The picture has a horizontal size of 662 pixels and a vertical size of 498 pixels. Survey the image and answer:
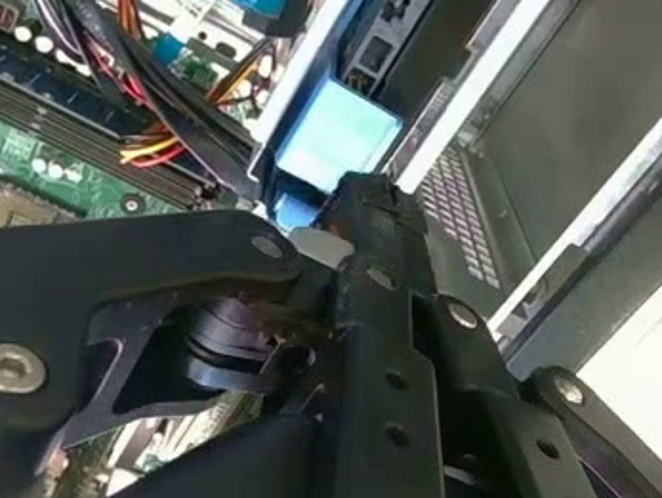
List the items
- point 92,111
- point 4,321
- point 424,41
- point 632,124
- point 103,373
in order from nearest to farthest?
point 4,321 → point 103,373 → point 424,41 → point 632,124 → point 92,111

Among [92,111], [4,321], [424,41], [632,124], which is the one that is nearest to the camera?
[4,321]

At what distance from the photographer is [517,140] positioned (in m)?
0.303

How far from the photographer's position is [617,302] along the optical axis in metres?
0.191

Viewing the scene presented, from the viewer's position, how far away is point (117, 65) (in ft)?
0.876

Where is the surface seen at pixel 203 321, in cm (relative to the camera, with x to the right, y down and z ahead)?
(-1.8, 1.0, 10.6)

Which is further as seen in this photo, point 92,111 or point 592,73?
point 92,111

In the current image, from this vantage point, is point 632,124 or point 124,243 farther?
point 632,124

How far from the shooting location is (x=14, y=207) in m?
0.354

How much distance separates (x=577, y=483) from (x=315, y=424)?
31 mm

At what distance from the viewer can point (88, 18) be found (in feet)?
0.847

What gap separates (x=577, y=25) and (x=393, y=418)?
259 millimetres

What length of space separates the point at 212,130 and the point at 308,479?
20.1 centimetres

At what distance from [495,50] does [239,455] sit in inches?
5.19

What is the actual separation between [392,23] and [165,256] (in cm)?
10.4

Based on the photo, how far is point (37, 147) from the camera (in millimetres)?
341

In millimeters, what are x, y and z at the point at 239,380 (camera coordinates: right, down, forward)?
(-13, 19, 109)

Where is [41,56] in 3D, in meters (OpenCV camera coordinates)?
(-0.119, -0.079, 0.310)

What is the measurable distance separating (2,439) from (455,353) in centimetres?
6.9

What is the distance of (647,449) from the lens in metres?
0.110

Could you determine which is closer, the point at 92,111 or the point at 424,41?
the point at 424,41

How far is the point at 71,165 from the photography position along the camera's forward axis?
345 mm

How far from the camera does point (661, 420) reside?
1.448 ft
